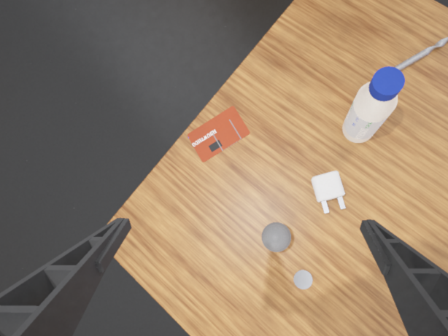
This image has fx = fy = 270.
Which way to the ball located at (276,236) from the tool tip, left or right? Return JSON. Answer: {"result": "right"}
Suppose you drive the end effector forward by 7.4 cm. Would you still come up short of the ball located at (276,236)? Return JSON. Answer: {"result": true}
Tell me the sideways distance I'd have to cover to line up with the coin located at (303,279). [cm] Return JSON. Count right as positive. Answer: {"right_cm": 7.0}
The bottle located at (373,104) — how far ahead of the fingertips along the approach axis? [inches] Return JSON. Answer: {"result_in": 7.9}
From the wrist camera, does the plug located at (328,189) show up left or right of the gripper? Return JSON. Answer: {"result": "right"}
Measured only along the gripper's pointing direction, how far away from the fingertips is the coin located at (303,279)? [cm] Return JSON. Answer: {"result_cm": 15.7}
